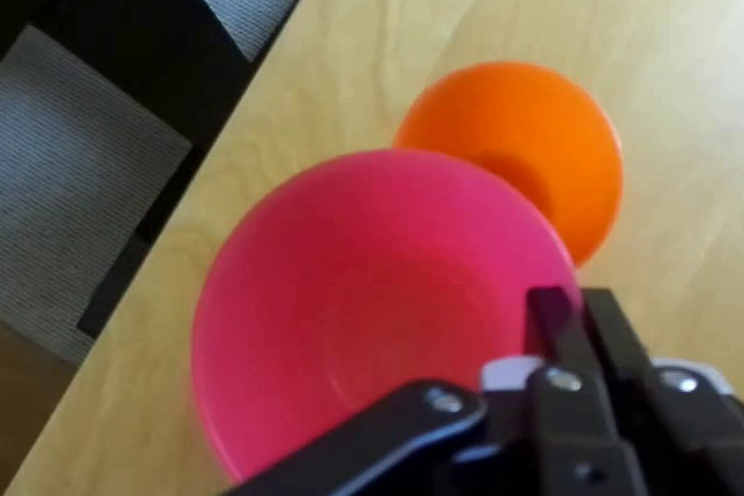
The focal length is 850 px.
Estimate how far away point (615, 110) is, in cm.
36.0
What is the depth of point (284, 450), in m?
0.174
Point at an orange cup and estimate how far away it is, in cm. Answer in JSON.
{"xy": [548, 129], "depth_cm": 31.8}
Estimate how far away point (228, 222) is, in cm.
36.4
